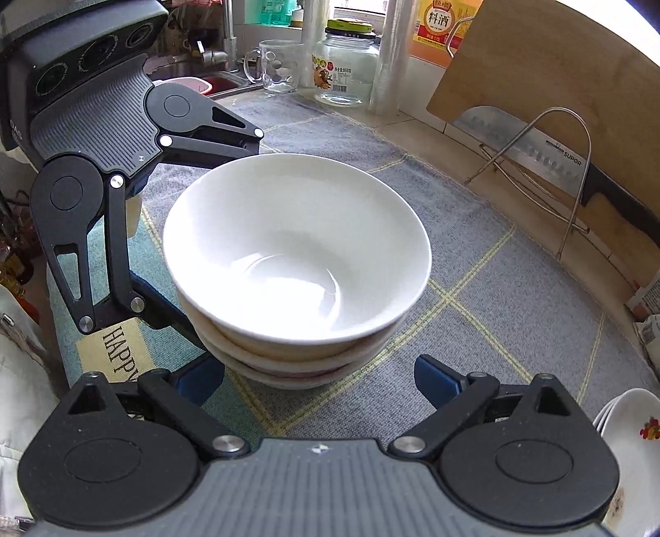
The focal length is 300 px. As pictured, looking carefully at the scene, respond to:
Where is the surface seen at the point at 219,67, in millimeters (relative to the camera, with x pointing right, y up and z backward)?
(-238, 514, -571)

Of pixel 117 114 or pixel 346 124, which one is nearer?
pixel 117 114

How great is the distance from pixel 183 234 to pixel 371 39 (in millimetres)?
465

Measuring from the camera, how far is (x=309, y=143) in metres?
0.335

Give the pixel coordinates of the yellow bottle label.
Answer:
(439,28)

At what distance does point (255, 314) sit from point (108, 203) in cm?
9.2

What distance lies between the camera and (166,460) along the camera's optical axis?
0.046 m

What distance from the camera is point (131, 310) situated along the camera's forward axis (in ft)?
0.412

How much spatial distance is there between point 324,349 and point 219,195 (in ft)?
0.278

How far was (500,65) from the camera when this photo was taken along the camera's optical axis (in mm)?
249

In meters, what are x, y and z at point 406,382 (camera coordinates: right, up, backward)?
(0.054, -0.061, -0.179)

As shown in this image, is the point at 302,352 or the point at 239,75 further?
the point at 239,75

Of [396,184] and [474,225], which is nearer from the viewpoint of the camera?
[474,225]

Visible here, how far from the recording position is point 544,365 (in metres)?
0.189

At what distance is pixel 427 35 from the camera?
0.346 metres

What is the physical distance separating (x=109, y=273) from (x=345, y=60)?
1.470 feet

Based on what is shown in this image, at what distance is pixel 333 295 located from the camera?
0.481ft

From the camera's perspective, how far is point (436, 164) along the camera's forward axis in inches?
13.87

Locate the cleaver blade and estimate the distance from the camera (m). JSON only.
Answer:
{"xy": [549, 155], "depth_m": 0.242}
